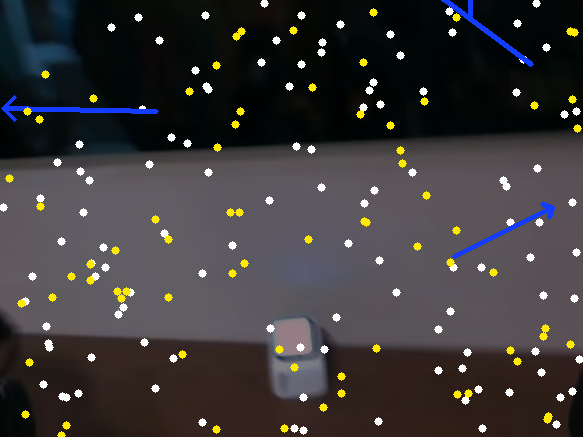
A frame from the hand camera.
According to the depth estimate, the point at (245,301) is 102.5 centimeters from the camera.
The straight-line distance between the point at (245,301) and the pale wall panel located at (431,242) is 36.7 centimeters.
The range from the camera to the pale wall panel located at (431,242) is 90.7 centimeters.
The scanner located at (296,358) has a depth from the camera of 89.6 centimeters.
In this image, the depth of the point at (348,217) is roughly 91.8 centimeters.
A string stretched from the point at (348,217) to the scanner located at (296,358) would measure 25.5 centimeters.
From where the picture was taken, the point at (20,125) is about 101.1 centimeters away.
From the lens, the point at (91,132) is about 98.7 centimeters away.
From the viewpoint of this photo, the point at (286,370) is 88.1 centimeters away.
